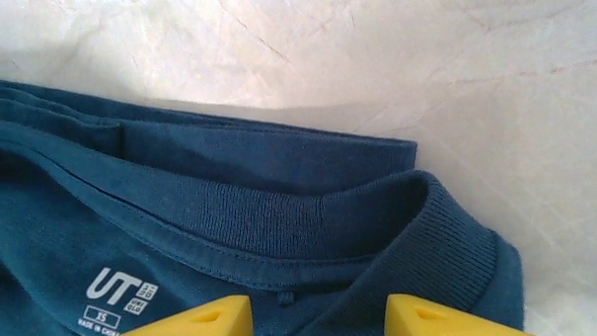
fingertips → the t-shirt @ (143,214): 6.8 cm
